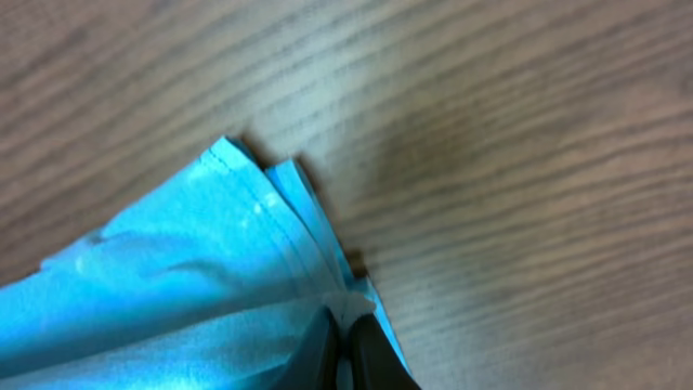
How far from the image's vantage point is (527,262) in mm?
171

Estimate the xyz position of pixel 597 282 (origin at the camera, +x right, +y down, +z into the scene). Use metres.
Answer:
(0.126, 0.044, 0.172)

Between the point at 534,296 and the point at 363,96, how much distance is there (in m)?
0.130

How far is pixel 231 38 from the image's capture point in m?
0.152

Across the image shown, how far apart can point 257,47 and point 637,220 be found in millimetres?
192

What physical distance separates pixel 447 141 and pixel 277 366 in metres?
0.135

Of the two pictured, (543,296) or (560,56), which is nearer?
(560,56)

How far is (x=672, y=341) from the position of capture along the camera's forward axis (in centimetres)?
17.8

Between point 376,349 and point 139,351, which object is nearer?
point 376,349

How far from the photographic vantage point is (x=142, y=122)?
0.533ft

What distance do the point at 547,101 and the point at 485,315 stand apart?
108 millimetres

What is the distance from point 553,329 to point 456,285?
0.188 feet

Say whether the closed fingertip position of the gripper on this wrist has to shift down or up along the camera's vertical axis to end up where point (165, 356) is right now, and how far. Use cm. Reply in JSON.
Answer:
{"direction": "down", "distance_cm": 4.8}

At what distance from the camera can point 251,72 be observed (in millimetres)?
155

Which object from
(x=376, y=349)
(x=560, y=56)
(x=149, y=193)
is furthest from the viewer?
(x=149, y=193)

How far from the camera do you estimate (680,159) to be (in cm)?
15.7

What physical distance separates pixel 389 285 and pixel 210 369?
0.324 ft

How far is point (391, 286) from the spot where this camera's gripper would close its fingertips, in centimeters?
8.7

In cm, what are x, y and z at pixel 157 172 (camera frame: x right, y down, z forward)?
(-8.9, -1.0, 16.8)

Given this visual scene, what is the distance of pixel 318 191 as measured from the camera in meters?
0.167

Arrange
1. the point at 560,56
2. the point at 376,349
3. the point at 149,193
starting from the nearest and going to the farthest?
the point at 376,349
the point at 560,56
the point at 149,193

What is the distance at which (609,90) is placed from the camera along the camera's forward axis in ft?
0.495

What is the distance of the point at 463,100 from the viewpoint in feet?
0.506

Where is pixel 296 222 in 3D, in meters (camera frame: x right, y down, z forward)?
(-0.021, 0.013, 0.160)

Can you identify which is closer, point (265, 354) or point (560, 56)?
point (560, 56)

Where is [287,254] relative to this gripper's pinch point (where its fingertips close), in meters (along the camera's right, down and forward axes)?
(-0.026, -0.007, 0.070)

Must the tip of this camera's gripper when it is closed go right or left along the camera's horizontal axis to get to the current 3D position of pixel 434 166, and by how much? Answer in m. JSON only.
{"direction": "right", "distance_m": 0.042}
